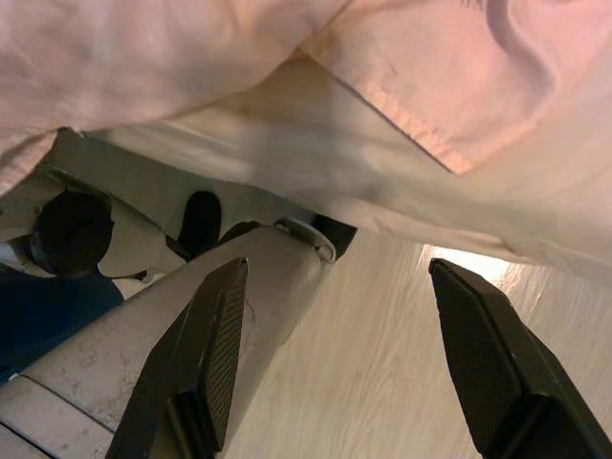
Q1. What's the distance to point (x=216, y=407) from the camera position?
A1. ~7.6 centimeters

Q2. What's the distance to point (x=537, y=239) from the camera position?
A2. ~18.8 centimeters

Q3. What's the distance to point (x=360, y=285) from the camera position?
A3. ~62.3 centimeters

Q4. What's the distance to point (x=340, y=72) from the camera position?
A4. ~14.2 centimeters

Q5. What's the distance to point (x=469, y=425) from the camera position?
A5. ~8.5 centimeters

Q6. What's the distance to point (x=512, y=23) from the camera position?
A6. ~12.9 centimeters

